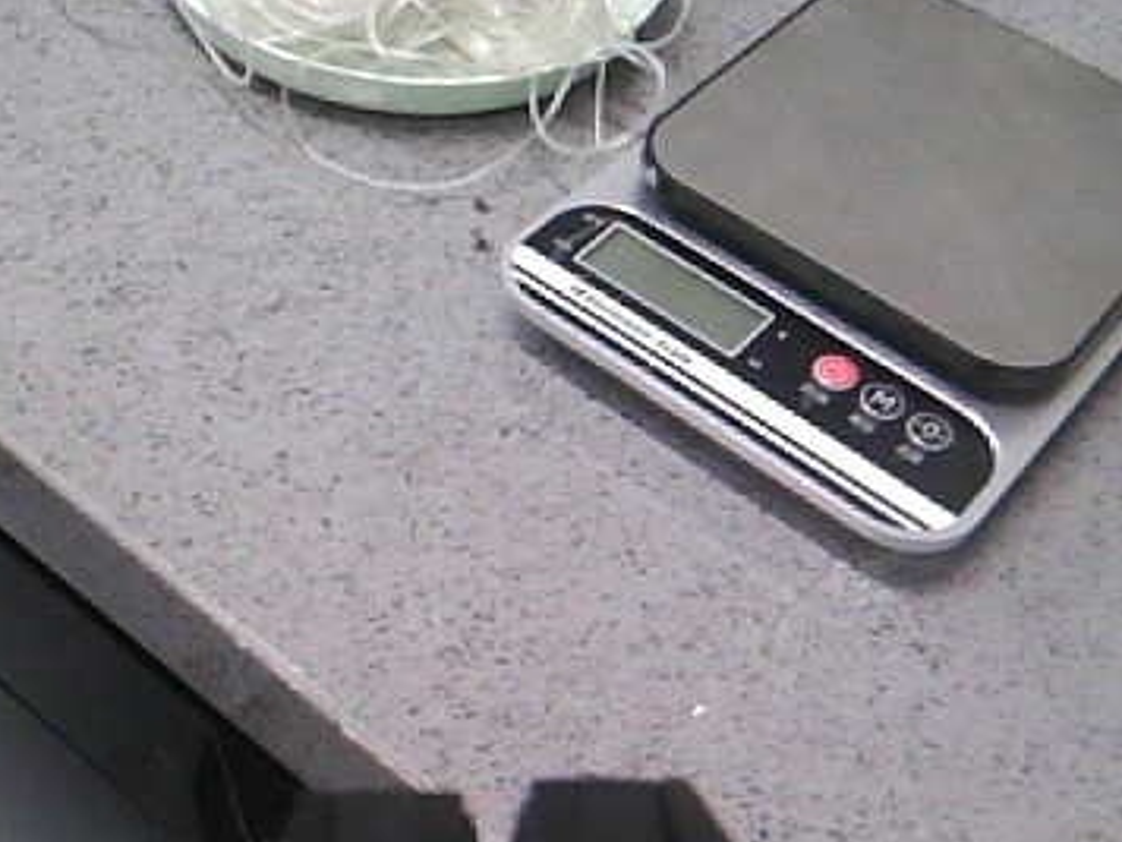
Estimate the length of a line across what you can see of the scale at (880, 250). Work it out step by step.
Physical size ≈ 14.1 cm
Opposite edges: (696, 88), (1086, 392)
Apparent size = √((1086 - 696)² + (392 - 88)²) = 494 px
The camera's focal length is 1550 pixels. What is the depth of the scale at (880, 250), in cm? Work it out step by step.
Depth = focal length × physical size / apparent size = 1550 × 14.1 / 494 = 44.2 cm
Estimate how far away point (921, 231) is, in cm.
43.3
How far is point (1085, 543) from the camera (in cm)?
41.5
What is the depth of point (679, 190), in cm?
43.9
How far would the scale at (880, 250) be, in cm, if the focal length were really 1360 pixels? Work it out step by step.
Depth = focal length × physical size / apparent size = 1360 × 14.1 / 494 = 38.8 cm
